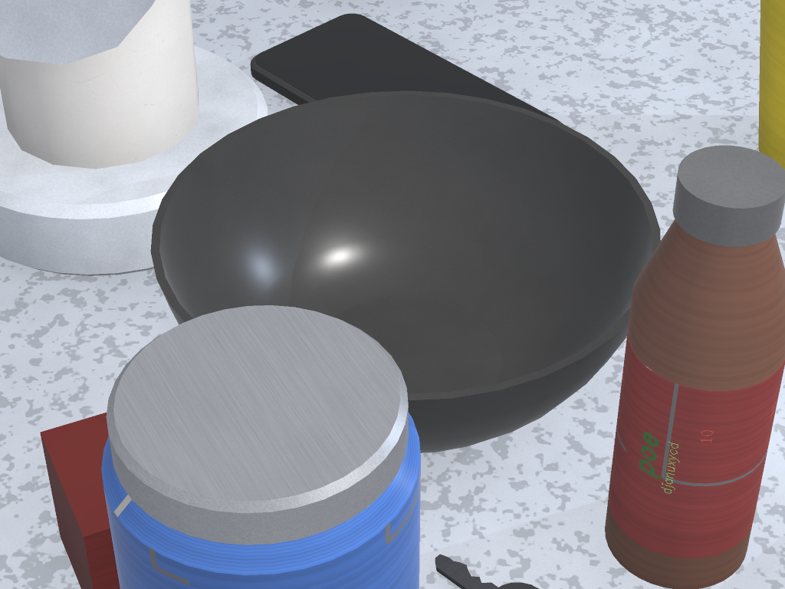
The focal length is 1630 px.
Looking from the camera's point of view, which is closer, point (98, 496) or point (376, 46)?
point (98, 496)

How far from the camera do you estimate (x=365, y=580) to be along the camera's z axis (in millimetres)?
407

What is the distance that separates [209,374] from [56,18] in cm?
21.5

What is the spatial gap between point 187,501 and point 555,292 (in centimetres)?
25.5

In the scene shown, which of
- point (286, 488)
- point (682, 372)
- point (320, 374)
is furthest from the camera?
point (682, 372)

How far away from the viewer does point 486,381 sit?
23.25 inches

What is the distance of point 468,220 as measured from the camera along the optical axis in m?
0.635

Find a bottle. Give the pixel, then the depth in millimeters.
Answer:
[701, 375], 462 millimeters

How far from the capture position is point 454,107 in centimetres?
62.8

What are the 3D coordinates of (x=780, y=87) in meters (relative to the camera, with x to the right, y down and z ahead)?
(0.159, -0.085, 0.667)

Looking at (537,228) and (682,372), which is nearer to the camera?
(682,372)

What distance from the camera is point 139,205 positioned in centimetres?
62.5

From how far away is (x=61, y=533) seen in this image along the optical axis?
531 millimetres

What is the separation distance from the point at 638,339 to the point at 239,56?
0.357m

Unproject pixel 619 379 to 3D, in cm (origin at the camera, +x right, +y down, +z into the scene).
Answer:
(8.3, 3.1, 59.7)

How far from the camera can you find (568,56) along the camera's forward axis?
2.538 ft

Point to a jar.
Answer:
[263, 458]

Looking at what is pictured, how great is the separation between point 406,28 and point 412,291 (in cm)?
20.8

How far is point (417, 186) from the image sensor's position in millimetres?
638
